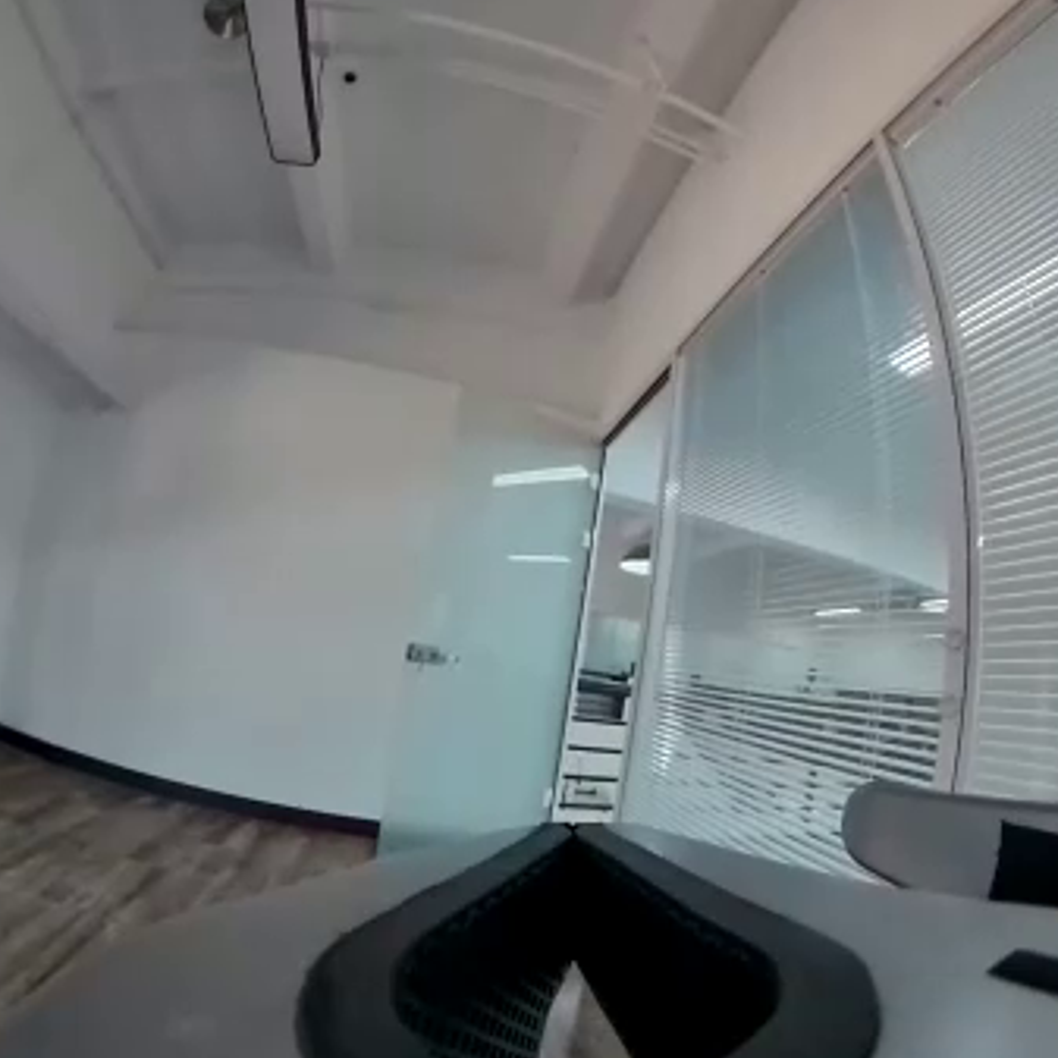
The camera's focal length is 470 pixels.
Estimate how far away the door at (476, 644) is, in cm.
233.8
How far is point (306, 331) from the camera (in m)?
2.343
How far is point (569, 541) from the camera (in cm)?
249.1
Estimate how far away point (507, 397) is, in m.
2.348
